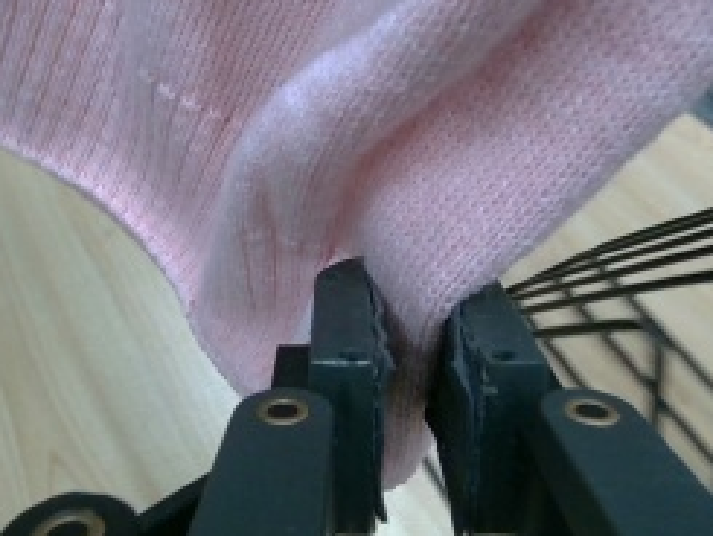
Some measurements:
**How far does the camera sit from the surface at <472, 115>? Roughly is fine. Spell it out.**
nine centimetres

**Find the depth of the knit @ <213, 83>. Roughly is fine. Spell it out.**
twelve centimetres

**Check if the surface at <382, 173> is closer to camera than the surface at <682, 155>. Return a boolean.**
true

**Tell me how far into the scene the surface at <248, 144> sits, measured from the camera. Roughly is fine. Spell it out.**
eleven centimetres

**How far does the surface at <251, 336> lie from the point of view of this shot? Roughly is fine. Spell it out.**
fifteen centimetres

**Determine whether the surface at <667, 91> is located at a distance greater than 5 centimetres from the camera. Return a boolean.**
true

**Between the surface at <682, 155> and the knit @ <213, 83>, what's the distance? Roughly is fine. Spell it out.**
forty centimetres

